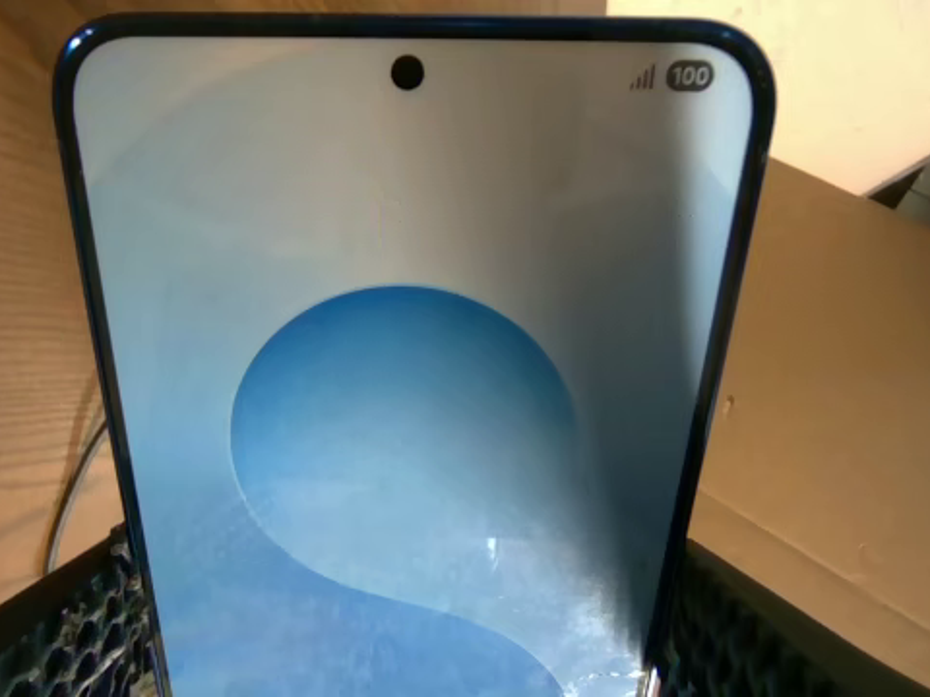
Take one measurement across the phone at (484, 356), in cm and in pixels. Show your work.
Actual size ≈ 7.4 cm
Edges: (97, 356), (723, 356)
Size in the image = 723 - 97 = 626 px
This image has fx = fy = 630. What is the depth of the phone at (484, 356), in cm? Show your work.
Depth = focal length · actual size / size in the image = 630 · 7.4 / 626 = 7.4 cm
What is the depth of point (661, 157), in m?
0.065
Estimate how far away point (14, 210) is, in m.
0.208
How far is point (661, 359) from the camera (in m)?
0.073
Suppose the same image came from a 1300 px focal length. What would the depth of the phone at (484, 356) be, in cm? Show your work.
Depth = focal length · actual size / size in the image = 1300 · 7.4 / 626 = 15.4 cm
